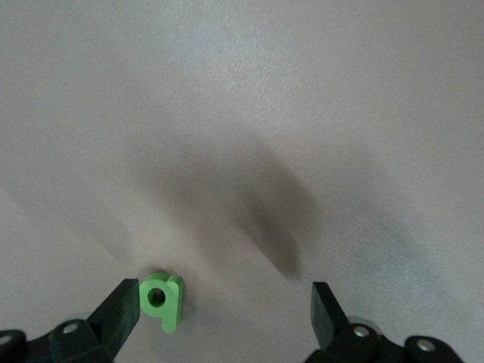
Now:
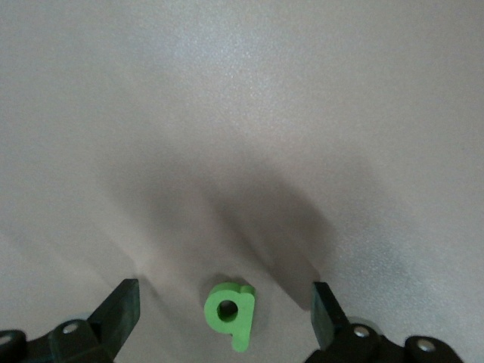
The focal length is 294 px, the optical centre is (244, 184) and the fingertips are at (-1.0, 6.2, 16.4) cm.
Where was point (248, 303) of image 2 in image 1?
[173, 290]
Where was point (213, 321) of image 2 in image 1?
[145, 306]
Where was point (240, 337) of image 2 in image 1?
[168, 320]
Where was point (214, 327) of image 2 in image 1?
[146, 311]
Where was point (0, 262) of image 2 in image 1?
out of view
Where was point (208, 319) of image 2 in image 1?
[142, 304]
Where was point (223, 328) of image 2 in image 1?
[154, 312]
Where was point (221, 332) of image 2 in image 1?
[153, 315]
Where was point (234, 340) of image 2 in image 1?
[163, 322]
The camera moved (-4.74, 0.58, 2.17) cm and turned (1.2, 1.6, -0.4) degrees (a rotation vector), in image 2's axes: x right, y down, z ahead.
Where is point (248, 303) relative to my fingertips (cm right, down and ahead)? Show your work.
In image 1: (173, 290)
Lens distortion: small
Without the rotation = (173, 290) rotated by (-1.2, -1.6, 0.4) degrees = (163, 297)
Disparity in x = 163 - 248 = -85 px
Pixels from centre = 163 - 244 = -81 px
Depth = (focal length * move right - pixels from centre * move ahead) / disparity = (294 * (-4.74) - (-81) * 2.17) / (-85) = (-1393.56 - (-175.77)) / (-85) = -1217.79 / (-85) = 14.3 cm
Right of the camera = (x - centre x) * depth / focal length = (248 - 244) * 14.3 / 294 = 0.2 cm
Down from the camera = (y - centre y) * depth / focal length = (303 - 184) * 14.3 / 294 = 5.8 cm
Offset = (right, down, depth) - fingertips = (0.2, 5.8, 14.3) - (-1.0, 6.2, 16.4) = (1.2, -0.4, -2.1) cm
Between the fingers? yes
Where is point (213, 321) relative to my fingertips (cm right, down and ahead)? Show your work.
In image 1: (145, 306)
Lens distortion: small
Without the rotation = (145, 306) rotated by (-1.2, -1.6, 0.4) degrees = (134, 314)
Disparity in x = 134 - 213 = -79 px
Pixels from centre = 134 - 244 = -110 px
Depth = (focal length * move right - pixels from centre * move ahead) / disparity = (294 * (-4.74) - (-110) * 2.17) / (-79) = (-1393.56 - (-238.7)) / (-79) = -1154.86 / (-79) = 14.6 cm
Right of the camera = (x - centre x) * depth / focal length = (213 - 244) * 14.6 / 294 = -1.5 cm
Down from the camera = (y - centre y) * depth / focal length = (321 - 184) * 14.6 / 294 = 6.8 cm
Offset = (right, down, depth) - fingertips = (-1.5, 6.8, 14.6) - (-1.0, 6.2, 16.4) = (-0.5, 0.6, -1.8) cm
Between the fingers? yes
